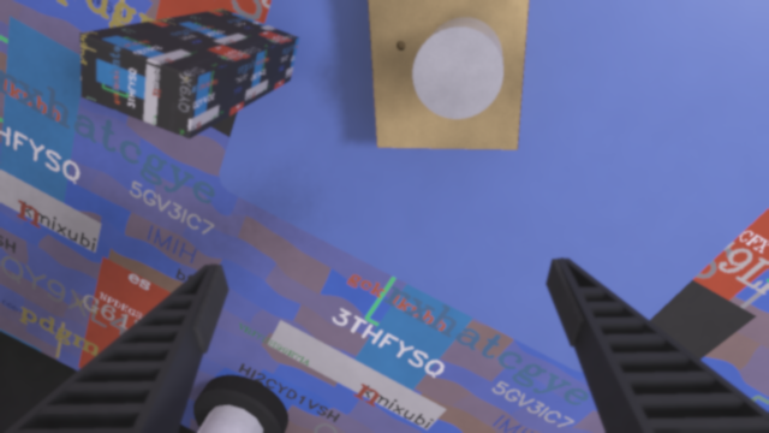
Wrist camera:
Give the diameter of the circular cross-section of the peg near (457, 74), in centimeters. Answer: 3.9 centimetres
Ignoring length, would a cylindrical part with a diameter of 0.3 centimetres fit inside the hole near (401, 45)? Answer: yes
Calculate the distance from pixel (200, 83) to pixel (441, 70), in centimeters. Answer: 10.2 centimetres
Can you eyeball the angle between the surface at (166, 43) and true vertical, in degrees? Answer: 0 deg
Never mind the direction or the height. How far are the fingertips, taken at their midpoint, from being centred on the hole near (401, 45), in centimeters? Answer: 4.7 centimetres
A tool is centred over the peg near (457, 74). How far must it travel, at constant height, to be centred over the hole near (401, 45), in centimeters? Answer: 3.2 centimetres
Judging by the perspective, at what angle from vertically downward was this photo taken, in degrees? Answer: 30 deg
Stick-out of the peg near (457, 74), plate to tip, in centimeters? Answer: 4.1 centimetres
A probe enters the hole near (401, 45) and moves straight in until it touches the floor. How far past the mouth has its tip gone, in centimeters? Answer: 0.7 centimetres
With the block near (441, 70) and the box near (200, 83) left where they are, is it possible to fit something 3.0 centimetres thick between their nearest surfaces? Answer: yes
